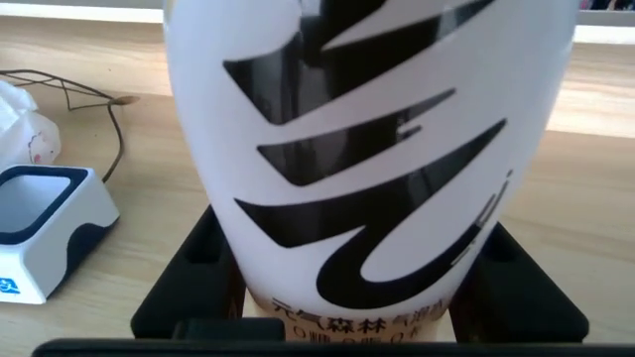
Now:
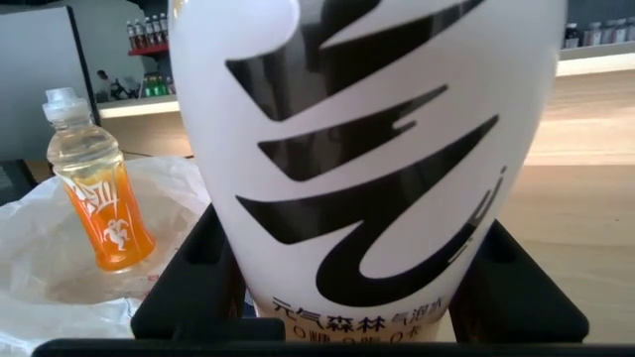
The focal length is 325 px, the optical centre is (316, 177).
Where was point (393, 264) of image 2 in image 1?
moved
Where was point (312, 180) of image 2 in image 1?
moved
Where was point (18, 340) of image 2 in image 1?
out of view
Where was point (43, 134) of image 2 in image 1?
out of view
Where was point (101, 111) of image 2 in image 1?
out of view
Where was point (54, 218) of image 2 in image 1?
out of view
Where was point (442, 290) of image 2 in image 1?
on the gripper
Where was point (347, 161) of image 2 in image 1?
moved
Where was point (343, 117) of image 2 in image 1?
moved
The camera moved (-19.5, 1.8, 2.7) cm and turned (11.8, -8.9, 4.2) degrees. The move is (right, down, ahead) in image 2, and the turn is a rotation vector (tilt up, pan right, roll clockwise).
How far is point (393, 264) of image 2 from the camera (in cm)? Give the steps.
Same point in image 1: it moved, so can't triangulate
Depth ≈ 6.2 cm
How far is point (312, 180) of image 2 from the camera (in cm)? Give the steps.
Same point in image 1: it moved, so can't triangulate
Depth ≈ 5.3 cm
